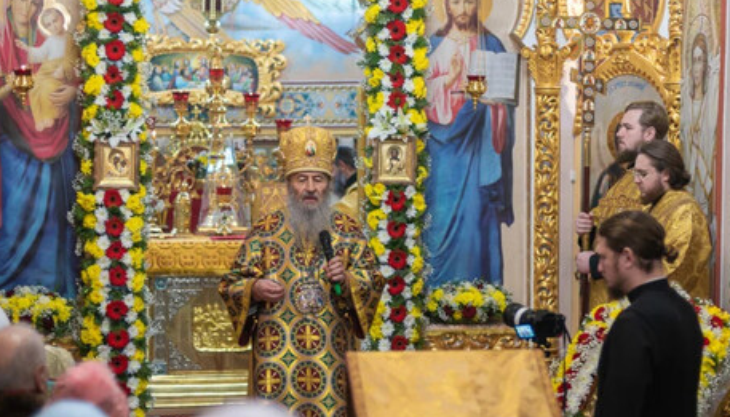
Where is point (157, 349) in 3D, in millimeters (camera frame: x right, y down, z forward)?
(-1807, 1223, 12547)

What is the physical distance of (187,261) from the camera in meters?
12.1

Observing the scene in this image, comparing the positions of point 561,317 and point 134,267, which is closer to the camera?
point 561,317

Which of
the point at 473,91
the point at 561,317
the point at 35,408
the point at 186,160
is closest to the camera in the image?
the point at 35,408

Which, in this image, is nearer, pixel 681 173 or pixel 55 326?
pixel 681 173

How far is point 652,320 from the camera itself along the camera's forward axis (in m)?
5.11

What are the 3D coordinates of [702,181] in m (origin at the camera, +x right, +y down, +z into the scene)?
(2.23, -0.18, 9.42)

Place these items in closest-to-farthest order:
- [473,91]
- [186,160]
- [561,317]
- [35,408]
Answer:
[35,408] < [561,317] < [473,91] < [186,160]

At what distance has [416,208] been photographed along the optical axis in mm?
10870

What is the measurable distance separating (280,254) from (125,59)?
3134 mm

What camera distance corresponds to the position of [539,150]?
38.0 ft

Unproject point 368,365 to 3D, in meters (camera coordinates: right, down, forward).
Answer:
(0.01, 0.54, 5.00)

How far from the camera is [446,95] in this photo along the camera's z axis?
457 inches

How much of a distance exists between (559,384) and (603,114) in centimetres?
380

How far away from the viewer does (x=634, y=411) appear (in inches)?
198

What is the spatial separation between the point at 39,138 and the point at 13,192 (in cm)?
47

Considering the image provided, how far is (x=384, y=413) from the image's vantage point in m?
4.81

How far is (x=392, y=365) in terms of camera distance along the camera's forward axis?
5.00 metres

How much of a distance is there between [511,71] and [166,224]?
3834mm

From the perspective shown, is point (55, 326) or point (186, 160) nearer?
point (55, 326)

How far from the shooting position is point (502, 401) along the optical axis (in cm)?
488

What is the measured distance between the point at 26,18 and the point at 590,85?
4.42 m

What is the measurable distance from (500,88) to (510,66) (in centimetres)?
20
